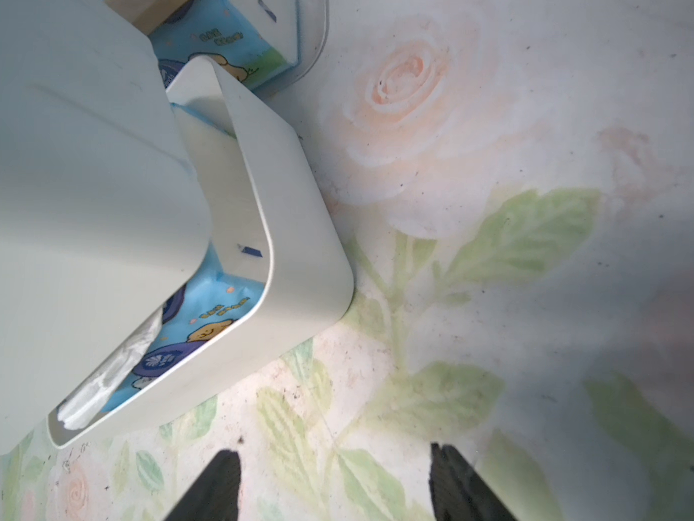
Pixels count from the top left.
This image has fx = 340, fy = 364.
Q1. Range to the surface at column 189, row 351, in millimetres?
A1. approx. 142 millimetres

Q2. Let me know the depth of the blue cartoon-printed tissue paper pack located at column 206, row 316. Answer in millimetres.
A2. approx. 132 millimetres

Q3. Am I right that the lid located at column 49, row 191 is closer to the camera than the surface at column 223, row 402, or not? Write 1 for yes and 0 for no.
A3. 1

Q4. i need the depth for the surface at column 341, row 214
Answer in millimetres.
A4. approx. 178 millimetres

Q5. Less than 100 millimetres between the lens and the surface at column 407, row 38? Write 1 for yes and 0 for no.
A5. 0

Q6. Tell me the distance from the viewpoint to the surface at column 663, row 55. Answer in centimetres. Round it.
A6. approx. 12 centimetres

